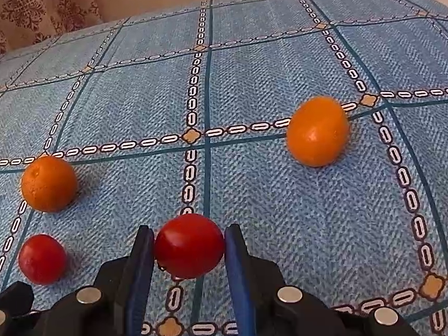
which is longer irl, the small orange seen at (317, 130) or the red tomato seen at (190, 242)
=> small orange
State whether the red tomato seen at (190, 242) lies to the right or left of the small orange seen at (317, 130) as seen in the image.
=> left
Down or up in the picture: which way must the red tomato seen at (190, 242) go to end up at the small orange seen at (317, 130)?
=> up
